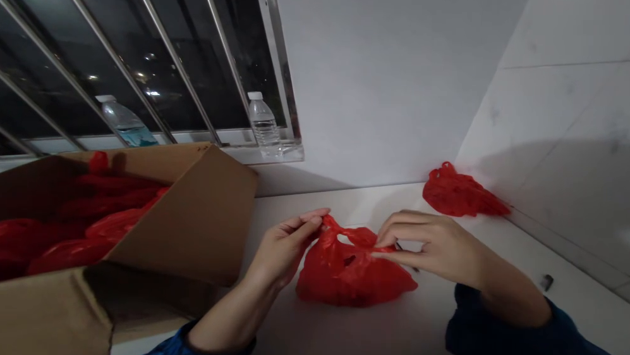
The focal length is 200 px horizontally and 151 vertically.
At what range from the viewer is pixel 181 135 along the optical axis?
79.2cm

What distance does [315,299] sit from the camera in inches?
12.59

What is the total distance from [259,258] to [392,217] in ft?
0.558

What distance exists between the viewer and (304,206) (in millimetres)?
664

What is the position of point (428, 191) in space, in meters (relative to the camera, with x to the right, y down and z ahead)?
(0.380, 0.063, 0.616)

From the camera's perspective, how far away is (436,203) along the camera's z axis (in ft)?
1.804

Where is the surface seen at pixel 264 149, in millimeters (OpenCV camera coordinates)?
(-151, -110, 647)

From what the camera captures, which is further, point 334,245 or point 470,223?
point 470,223

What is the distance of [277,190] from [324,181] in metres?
0.157

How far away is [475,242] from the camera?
0.561 feet

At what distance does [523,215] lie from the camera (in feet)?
1.468

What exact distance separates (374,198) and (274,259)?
0.474m

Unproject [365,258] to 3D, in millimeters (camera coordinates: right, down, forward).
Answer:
(64, 134, 237)

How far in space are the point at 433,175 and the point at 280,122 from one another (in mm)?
615

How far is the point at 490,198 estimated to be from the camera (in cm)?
50.1

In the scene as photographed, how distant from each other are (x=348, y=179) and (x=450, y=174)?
0.364 meters

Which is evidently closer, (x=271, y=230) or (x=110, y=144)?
(x=271, y=230)

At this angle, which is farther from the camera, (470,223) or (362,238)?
(470,223)

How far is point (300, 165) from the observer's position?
618mm

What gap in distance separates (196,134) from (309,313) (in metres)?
0.793

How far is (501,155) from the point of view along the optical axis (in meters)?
0.482

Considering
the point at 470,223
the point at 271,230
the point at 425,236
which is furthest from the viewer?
the point at 470,223

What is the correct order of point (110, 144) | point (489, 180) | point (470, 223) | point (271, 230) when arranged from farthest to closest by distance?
point (110, 144)
point (489, 180)
point (470, 223)
point (271, 230)
